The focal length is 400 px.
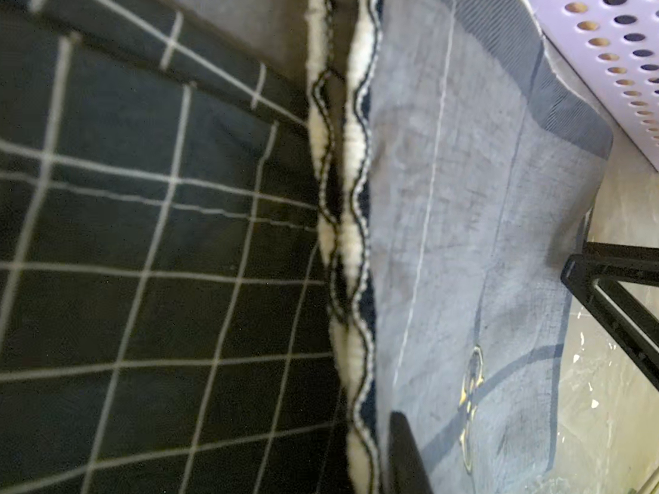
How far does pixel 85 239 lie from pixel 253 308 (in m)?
0.033

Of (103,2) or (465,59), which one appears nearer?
(103,2)

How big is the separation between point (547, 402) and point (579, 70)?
0.585 feet

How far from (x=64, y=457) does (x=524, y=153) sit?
164 millimetres

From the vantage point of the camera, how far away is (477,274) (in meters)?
0.143

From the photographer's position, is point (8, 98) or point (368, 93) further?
point (368, 93)

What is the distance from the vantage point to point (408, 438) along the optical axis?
84mm

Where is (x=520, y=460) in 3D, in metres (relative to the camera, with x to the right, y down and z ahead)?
(0.105, 0.108, 0.219)

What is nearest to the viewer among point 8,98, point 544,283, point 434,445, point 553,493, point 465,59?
point 8,98

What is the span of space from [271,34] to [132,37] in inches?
1.27

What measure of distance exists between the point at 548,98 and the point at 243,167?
140mm

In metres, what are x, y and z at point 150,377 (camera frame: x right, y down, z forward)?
(-0.032, 0.022, 0.079)

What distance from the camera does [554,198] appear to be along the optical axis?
0.603 ft

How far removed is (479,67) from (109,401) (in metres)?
0.119

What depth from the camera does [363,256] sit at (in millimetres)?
75

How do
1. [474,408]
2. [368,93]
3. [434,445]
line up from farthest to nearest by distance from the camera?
[474,408], [434,445], [368,93]

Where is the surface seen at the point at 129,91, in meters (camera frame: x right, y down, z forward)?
(-0.030, -0.022, 0.062)

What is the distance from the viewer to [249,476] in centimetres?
9.5

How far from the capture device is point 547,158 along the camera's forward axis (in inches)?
6.72

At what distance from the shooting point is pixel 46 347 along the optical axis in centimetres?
6.9

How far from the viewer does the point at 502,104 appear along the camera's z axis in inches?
5.14

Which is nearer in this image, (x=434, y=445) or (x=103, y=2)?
(x=103, y=2)

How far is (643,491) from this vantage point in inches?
18.43
